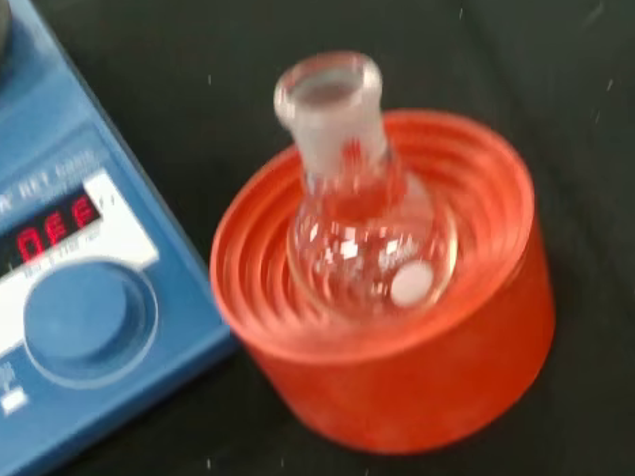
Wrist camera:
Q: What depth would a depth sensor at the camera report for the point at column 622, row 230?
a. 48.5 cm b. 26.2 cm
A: b
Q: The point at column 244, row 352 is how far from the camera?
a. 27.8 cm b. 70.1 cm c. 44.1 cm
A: a
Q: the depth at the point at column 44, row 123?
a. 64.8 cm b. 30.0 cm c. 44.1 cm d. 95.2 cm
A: b
